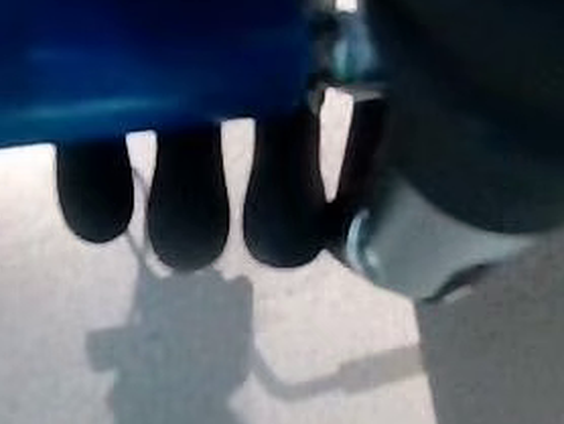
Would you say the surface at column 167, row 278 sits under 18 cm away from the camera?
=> No.
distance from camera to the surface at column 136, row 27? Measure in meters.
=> Approximately 0.09 m.
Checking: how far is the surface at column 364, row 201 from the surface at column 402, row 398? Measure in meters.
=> Approximately 0.40 m.
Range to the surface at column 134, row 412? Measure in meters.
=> Approximately 0.41 m.
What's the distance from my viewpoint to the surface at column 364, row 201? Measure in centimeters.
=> Approximately 11 cm.
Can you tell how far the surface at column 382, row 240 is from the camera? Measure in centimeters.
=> Approximately 11 cm.
